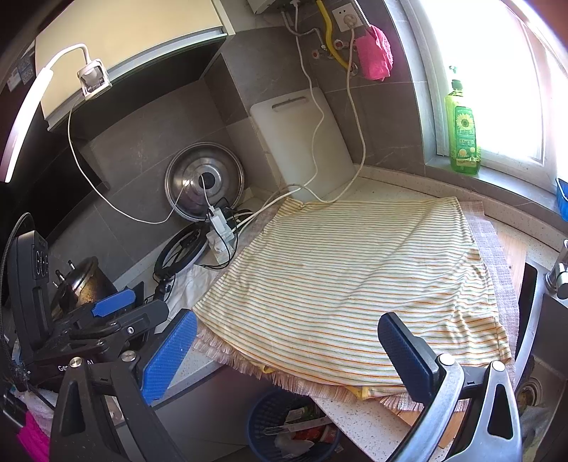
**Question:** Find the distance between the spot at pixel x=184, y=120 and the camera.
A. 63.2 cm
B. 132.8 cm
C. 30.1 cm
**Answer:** A.

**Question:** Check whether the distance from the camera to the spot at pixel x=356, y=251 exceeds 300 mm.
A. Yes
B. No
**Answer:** A.

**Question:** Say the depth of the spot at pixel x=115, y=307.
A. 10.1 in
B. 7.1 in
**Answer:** B.

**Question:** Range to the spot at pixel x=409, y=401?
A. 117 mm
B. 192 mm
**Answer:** B.

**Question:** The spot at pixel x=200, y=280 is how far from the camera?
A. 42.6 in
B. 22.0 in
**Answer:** B.

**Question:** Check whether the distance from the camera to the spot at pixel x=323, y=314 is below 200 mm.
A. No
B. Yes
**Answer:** A.

